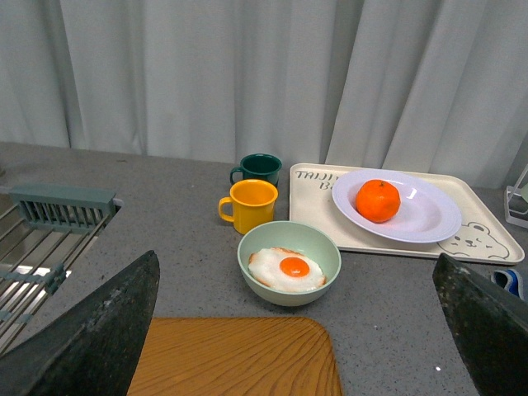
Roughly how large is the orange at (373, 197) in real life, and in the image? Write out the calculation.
Actual span ≈ 7.2 cm
Edge pixels: (360, 189), (396, 213)
Span in pixels = √((396 - 360)² + (213 - 189)²) = 43 px
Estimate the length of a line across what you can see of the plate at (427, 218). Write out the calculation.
Actual span ≈ 22.6 cm
Edge pixels: (333, 187), (461, 225)
Span in pixels = √((461 - 333)² + (225 - 187)²) = 134 px
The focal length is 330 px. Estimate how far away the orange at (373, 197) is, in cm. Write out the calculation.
Depth = focal length × actual span / span in pixels = 330 × 7.2 / 43 = 55.3 cm
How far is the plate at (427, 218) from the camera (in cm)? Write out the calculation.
Depth = focal length × actual span / span in pixels = 330 × 22.6 / 134 = 55.7 cm
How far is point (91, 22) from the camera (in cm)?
61.4
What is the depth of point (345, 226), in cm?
57.7
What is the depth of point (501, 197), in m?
0.69
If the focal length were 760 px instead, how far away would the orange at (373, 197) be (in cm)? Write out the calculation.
Depth = focal length × actual span / span in pixels = 760 × 7.2 / 43 = 127.3 cm
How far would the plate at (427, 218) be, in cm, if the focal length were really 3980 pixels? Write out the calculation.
Depth = focal length × actual span / span in pixels = 3980 × 22.6 / 134 = 671.3 cm
